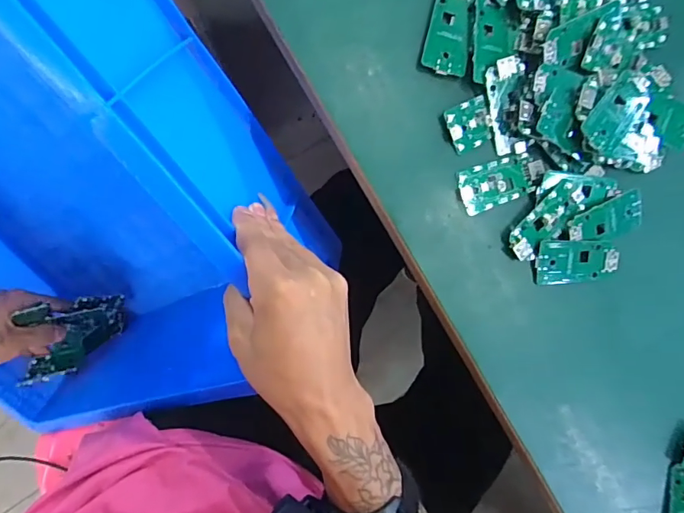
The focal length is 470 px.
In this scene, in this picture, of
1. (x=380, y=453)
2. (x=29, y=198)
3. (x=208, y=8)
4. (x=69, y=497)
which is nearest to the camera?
(x=380, y=453)

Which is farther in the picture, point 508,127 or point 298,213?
point 298,213

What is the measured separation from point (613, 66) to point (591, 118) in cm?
5.3

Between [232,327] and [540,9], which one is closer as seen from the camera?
[232,327]

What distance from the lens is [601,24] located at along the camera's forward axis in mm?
338

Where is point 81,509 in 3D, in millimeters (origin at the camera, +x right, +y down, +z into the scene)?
(-192, 186, 333)

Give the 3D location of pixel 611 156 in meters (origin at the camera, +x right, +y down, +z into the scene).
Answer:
(0.188, -0.070, 0.352)

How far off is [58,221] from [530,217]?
0.460m

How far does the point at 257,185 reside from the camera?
365mm

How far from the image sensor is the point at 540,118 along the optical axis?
0.331 meters

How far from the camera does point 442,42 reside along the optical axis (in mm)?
332

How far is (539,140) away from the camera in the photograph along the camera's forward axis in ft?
1.133

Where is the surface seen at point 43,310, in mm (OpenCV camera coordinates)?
(-294, 53, 443)

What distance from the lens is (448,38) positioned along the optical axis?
1.094 feet

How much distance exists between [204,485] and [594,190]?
35.4 cm

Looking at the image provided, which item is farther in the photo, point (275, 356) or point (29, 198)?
point (29, 198)

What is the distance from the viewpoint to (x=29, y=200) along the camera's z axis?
47.7 centimetres

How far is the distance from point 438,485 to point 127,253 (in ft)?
1.583

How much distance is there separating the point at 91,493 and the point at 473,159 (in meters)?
0.371

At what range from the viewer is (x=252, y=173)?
0.362m

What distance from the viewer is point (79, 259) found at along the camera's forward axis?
509 mm

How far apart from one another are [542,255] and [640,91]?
0.423 feet

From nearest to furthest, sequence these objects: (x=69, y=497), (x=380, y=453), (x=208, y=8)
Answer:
(x=380, y=453), (x=69, y=497), (x=208, y=8)
